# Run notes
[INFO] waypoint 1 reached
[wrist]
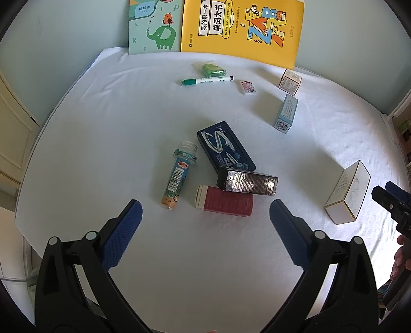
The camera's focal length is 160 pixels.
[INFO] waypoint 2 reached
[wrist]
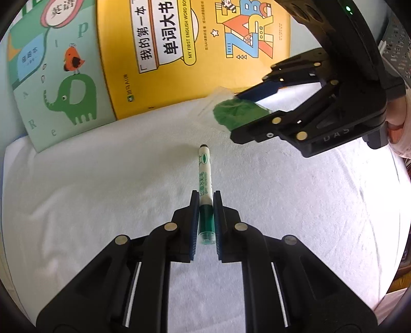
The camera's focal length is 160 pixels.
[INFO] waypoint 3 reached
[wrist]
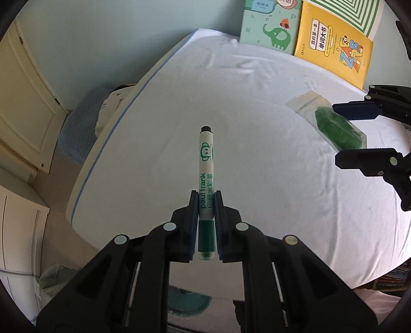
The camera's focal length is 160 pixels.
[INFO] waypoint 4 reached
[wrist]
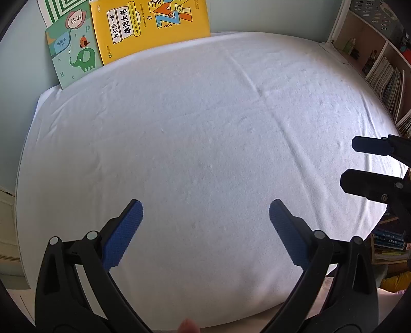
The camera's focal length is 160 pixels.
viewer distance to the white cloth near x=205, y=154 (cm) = 23
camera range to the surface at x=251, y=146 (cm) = 24
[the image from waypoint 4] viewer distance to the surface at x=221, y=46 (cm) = 34
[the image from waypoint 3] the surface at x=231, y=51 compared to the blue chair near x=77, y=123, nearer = surface at x=231, y=51
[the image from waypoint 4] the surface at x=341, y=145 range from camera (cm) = 24
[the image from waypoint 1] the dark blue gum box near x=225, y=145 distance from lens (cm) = 23
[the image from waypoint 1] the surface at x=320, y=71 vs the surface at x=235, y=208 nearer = surface at x=235, y=208
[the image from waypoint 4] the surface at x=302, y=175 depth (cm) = 22
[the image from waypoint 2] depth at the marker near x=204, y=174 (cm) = 15
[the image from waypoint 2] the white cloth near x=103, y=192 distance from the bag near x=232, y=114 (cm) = 17
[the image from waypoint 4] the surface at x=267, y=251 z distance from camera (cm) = 19
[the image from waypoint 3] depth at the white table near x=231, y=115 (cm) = 27
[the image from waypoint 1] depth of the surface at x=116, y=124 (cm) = 27
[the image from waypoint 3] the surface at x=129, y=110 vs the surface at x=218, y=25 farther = surface at x=218, y=25
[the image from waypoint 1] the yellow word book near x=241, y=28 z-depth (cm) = 30
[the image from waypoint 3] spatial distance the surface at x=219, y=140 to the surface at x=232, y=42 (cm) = 39
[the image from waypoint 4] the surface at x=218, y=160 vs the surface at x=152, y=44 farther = surface at x=152, y=44
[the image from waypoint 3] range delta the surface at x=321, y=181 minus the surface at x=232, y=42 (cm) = -17
